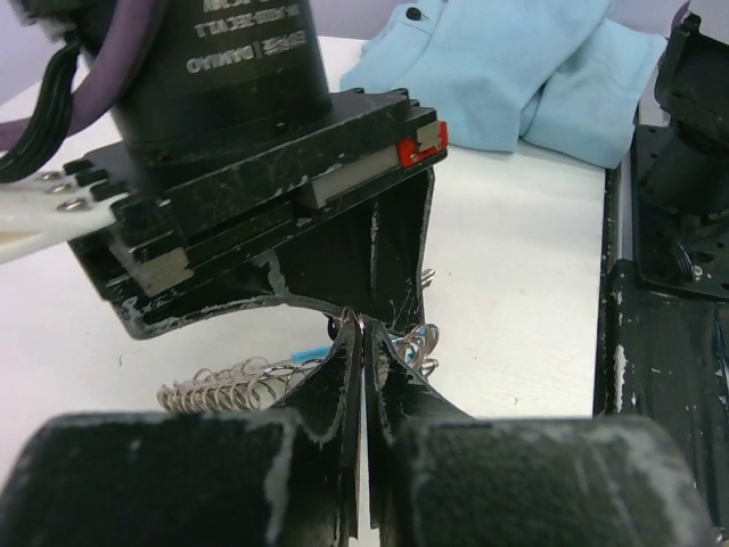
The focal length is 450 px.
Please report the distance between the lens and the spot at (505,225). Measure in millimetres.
364 millimetres
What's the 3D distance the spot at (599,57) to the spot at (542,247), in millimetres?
244 millimetres
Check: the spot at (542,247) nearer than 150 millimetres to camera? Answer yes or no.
no
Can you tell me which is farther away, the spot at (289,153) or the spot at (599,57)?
the spot at (599,57)
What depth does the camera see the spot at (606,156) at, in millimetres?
390 millimetres
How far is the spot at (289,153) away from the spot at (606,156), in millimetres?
377 millimetres
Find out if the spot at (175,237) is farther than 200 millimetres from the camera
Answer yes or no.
no
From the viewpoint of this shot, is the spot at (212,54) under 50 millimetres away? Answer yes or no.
no
